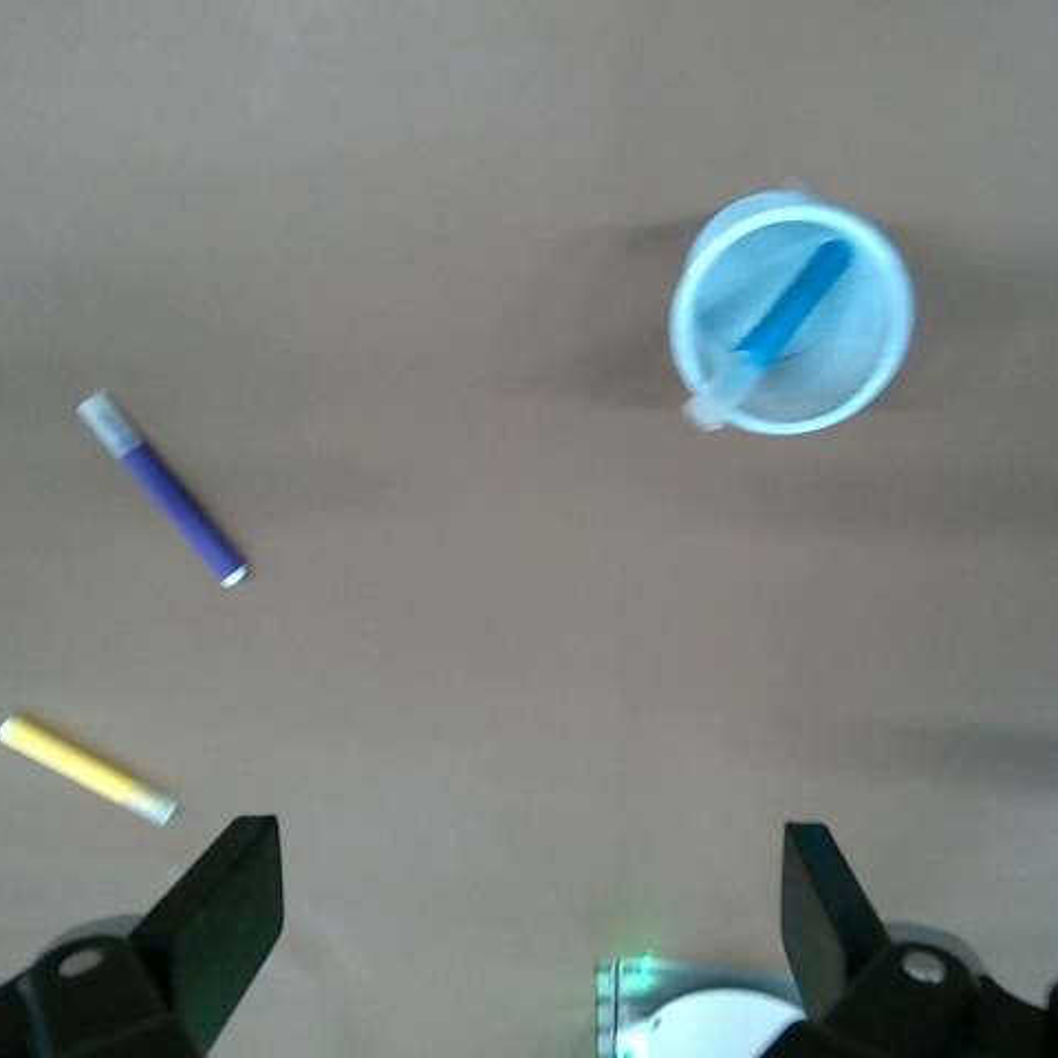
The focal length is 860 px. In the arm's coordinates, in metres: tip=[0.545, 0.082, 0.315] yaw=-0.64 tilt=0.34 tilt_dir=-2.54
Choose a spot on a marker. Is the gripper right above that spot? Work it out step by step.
Marker: pixel (794, 305)
Spot straight below the gripper: (637, 394)
Offset right in the picture ≈ 0.072 m
Offset up in the picture ≈ 0.056 m
Picture right, in the arm's axes = (cos(yaw), sin(yaw)) = (cos(-0.64), sin(-0.64)) = (0.802, -0.597)
Picture up, in the arm's axes = (-sin(yaw), cos(yaw)) = (0.597, 0.802)
Move = offset right × picture right + offset up × picture up = 0.072 × (0.802, -0.597) + 0.056 × (0.597, 0.802) = (0.091, 0.002) m
Goal = tip + move = (0.545, 0.082) + (0.091, 0.002) = (0.636, 0.084) m
Length of the move = √(0.091² + 0.002²) = 0.091 m
Lined up (within 0.02 m)? 0.091 ≥ 0.02, so no
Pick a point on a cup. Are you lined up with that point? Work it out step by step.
Cup: pixel (873, 355)
Spot straight below the gripper: (637, 394)
Offset right in the picture ≈ 0.103 m
Offset up in the picture ≈ 0.039 m
Picture right, in the arm's axes = (cos(yaw), sin(yaw)) = (cos(-0.64), sin(-0.64)) = (0.802, -0.597)
Picture up, in the arm's axes = (-sin(yaw), cos(yaw)) = (0.597, 0.802)
Move = offset right × picture right + offset up × picture up = 0.103 × (0.802, -0.597) + 0.039 × (0.597, 0.802) = (0.106, -0.030) m
Goal = tip + move = (0.545, 0.082) + (0.106, -0.030) = (0.651, 0.052) m
Length of the move = √(0.106² + (-0.030)²) = 0.110 m
Lined up (within 0.02 m)? 0.110 ≥ 0.02, so no
